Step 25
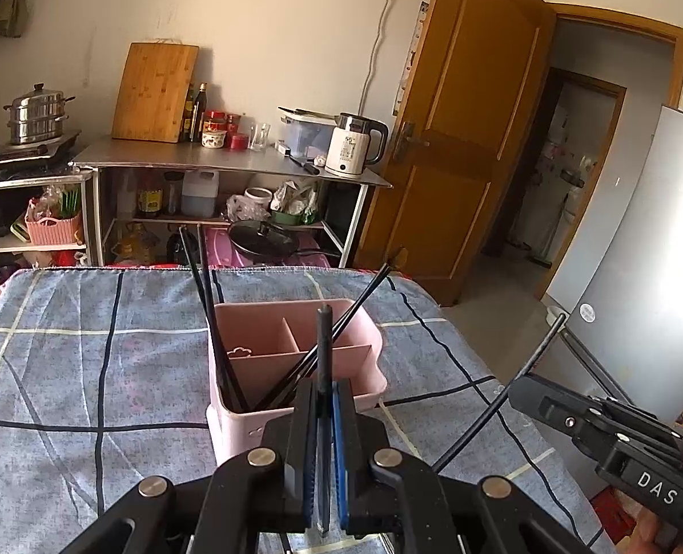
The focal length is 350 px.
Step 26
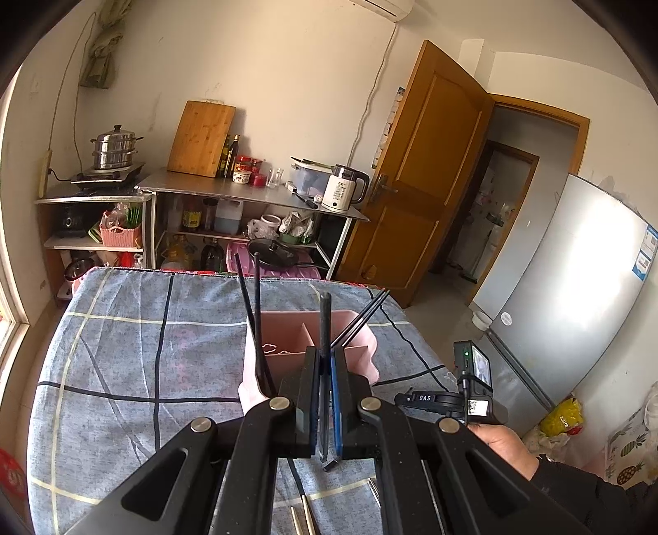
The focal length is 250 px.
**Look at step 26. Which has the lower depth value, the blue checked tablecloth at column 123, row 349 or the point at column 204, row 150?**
The blue checked tablecloth at column 123, row 349

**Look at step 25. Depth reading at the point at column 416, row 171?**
5.0 feet

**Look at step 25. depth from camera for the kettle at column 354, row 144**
4.1 feet

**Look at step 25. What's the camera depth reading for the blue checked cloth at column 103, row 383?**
1.0 feet

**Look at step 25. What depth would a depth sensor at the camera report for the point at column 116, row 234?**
4.3 feet

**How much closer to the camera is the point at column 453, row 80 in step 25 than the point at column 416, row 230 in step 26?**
1.3 feet

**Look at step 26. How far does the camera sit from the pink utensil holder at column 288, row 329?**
1.0 feet

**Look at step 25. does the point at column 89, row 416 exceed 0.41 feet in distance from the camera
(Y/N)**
Y

